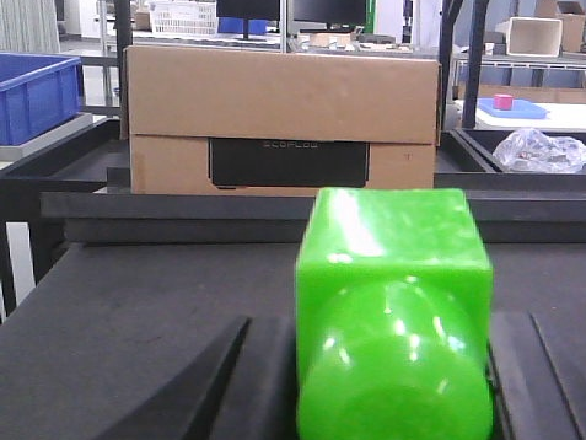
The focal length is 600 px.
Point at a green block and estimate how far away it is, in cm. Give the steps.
Pixel: (393, 264)
Edges: (296, 345), (488, 345)
Size in pixels = 488 − 296 = 192 px
True size ≈ 2.9 cm
Depth = focal length × true size ÷ size in pixels = 600 × 2.9 ÷ 192 = 9.1 cm
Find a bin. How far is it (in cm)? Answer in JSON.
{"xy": [36, 97], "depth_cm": 143.0}
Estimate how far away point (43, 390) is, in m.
0.567
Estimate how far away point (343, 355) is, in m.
0.084
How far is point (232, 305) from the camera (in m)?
0.729
